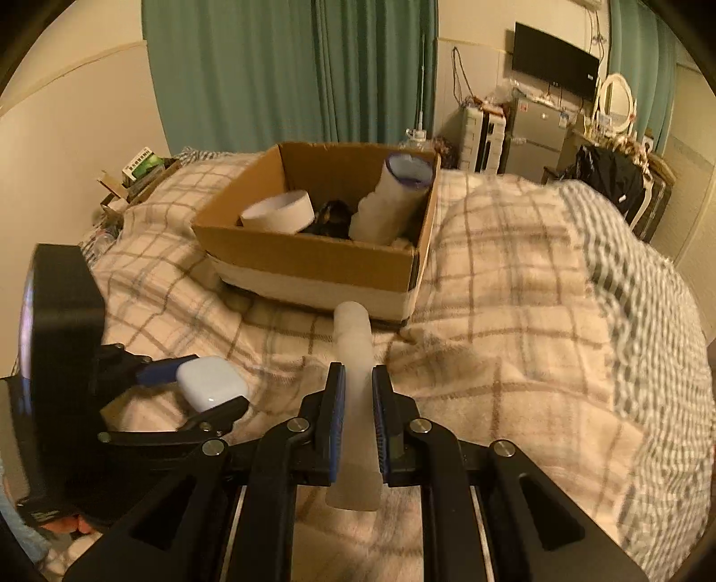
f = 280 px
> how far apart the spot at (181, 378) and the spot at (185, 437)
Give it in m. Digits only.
0.059
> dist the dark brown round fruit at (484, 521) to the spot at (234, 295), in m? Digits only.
No dark brown round fruit in view
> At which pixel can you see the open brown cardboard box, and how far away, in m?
(312, 257), 0.210 meters
